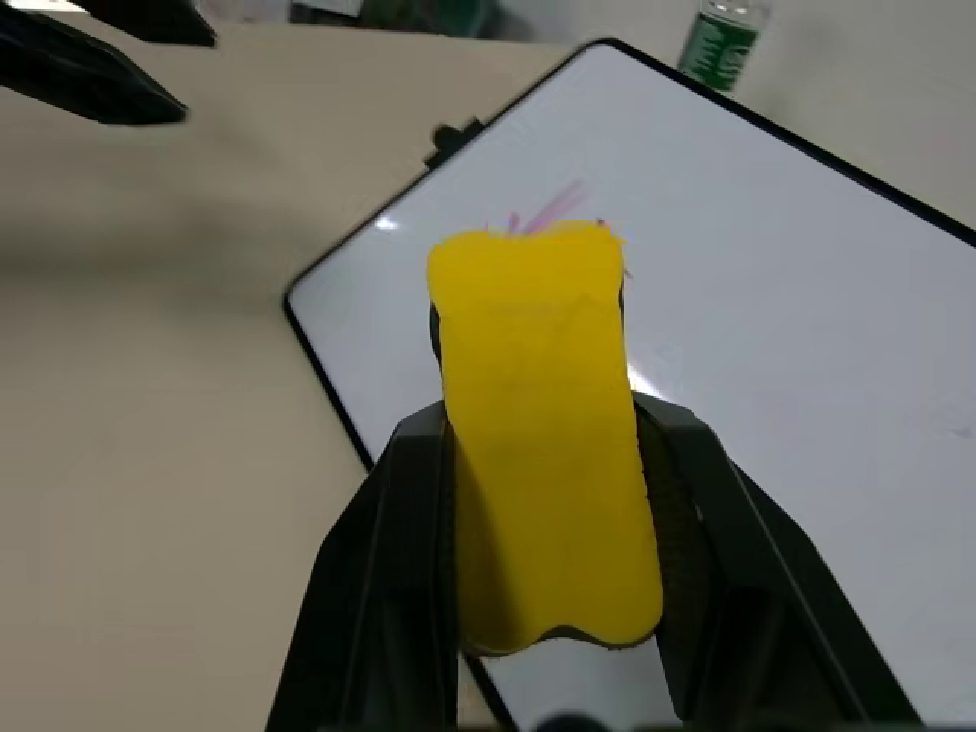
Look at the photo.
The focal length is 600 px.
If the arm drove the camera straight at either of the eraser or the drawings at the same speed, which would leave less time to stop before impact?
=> The eraser.
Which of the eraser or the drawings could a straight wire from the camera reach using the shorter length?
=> The eraser.
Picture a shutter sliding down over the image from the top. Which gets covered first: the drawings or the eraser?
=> The drawings.
